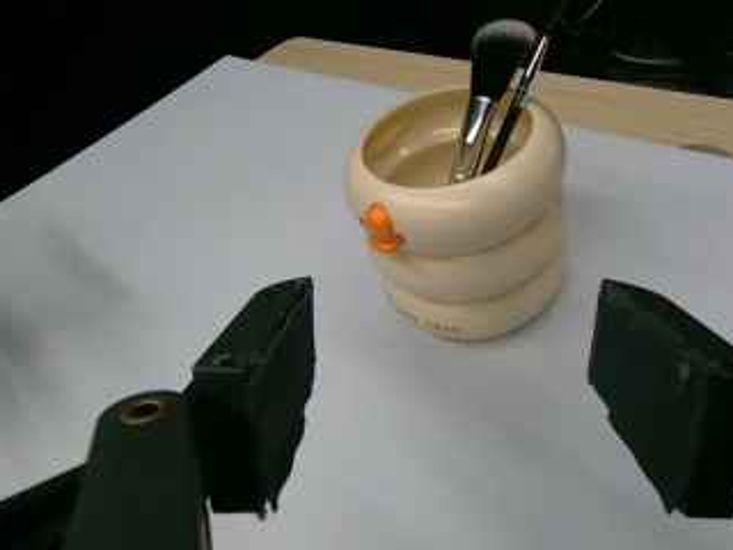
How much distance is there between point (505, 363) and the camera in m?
0.25

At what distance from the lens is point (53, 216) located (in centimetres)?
49.1

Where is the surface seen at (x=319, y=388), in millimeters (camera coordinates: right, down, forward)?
(-25, 61, 272)

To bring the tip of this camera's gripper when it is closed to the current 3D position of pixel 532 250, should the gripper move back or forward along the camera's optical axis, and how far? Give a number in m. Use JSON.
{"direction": "forward", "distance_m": 0.106}

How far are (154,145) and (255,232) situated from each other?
0.744ft

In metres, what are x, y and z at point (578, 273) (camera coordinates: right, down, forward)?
(0.118, -0.001, 0.267)

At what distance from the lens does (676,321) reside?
75 mm

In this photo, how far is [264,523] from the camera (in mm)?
232

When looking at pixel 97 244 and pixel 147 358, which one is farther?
pixel 97 244

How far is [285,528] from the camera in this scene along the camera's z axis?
0.747 feet

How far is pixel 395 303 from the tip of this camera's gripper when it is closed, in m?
0.15

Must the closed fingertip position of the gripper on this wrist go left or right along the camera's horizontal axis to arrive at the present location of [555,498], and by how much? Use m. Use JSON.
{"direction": "right", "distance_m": 0.060}

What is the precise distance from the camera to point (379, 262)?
24.2 cm

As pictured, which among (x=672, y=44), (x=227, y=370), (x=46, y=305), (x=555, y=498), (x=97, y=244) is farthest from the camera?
(x=672, y=44)

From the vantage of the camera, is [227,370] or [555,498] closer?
[227,370]

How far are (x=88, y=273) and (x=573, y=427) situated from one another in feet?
1.23

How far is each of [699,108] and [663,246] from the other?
0.559 feet

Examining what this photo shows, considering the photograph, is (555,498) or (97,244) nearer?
(555,498)

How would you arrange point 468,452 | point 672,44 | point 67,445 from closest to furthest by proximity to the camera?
1. point 468,452
2. point 67,445
3. point 672,44

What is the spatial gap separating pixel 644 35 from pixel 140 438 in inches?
72.89

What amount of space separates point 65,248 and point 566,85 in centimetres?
45.9

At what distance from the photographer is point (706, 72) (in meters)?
1.29

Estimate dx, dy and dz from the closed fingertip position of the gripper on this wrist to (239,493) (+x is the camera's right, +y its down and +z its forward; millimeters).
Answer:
(-36, 25, -38)

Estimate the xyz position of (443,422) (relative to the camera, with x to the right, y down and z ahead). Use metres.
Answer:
(0.037, 0.071, 0.236)

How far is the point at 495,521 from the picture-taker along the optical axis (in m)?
0.20

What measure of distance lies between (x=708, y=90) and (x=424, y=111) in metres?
1.45

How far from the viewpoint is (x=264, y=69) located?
585 millimetres
